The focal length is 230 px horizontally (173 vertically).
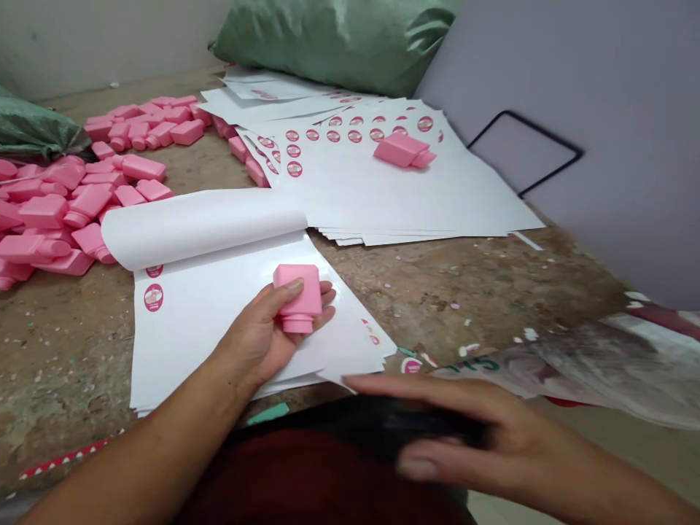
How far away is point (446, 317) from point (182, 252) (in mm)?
326

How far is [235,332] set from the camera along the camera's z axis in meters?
0.172

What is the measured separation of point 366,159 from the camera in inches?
17.07

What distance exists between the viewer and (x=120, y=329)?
194 mm

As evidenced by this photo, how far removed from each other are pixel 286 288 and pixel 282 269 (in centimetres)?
3.3

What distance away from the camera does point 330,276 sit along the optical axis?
0.993ft

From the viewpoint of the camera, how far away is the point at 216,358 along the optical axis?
0.160m

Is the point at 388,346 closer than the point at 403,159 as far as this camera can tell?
Yes

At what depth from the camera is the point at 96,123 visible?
0.329 m

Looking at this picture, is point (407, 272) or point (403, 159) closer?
point (407, 272)

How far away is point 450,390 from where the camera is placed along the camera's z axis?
17.5cm

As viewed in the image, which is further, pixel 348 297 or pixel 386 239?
pixel 386 239

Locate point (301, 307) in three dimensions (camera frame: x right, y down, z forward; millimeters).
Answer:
(-43, 57, 215)

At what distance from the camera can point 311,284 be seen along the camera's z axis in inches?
8.87

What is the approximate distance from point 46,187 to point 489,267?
64.0 centimetres

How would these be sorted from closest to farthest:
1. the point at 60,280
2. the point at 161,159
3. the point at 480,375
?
the point at 60,280 < the point at 161,159 < the point at 480,375

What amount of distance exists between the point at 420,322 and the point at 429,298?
4.0 cm

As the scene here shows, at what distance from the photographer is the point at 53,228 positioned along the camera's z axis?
18.6 cm

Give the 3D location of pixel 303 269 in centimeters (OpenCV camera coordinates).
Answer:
(-4.3, 0.9, 23.1)

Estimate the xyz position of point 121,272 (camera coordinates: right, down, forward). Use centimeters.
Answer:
(-30.7, 1.9, 22.9)

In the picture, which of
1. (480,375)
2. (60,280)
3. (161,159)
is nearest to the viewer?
(60,280)

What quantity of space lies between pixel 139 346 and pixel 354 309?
0.252 m

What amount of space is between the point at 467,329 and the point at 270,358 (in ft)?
0.729
